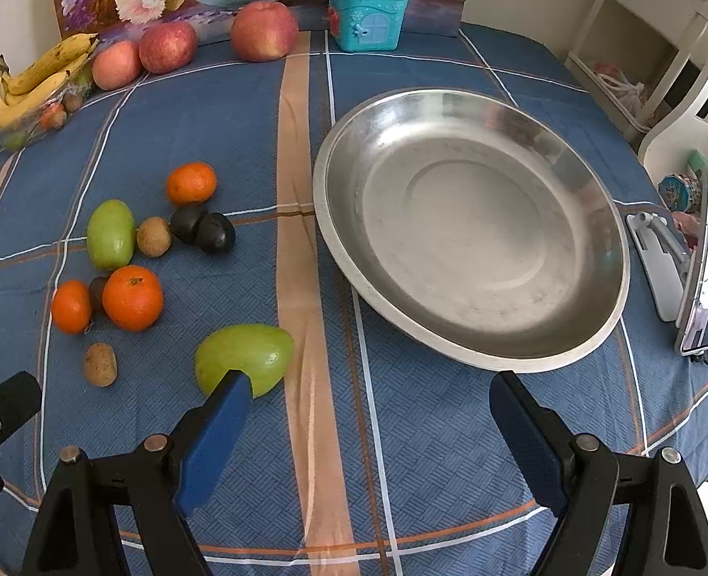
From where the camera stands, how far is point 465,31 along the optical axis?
37.3 centimetres

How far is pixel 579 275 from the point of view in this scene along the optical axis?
0.20 m

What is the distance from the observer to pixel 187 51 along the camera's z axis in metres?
0.28

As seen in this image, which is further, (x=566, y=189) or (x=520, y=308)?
(x=566, y=189)

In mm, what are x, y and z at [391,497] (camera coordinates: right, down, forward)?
(19, 111, 150)

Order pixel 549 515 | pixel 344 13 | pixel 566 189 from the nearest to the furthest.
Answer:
pixel 549 515 < pixel 566 189 < pixel 344 13

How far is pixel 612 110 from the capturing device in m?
0.35

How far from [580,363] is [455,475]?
114 millimetres

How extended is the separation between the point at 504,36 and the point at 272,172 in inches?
18.73

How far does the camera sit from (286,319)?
0.19 metres

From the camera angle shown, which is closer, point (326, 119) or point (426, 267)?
point (426, 267)

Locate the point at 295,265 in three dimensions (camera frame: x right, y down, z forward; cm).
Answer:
(-3.6, -1.4, 20.2)

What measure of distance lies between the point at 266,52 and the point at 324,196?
235 millimetres

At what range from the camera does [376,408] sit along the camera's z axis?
17.0cm

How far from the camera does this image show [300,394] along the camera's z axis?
17.1cm

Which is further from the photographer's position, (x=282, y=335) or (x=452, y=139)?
(x=452, y=139)

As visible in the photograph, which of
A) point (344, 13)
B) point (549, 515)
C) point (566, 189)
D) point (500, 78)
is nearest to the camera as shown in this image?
point (549, 515)

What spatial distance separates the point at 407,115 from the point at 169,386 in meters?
0.26

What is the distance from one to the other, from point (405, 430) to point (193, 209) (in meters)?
0.18

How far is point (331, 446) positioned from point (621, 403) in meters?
0.20

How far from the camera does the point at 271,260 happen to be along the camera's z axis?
0.663 ft

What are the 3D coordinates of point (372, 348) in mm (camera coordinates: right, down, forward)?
(10, 34, 183)

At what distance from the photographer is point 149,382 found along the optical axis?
0.17 m
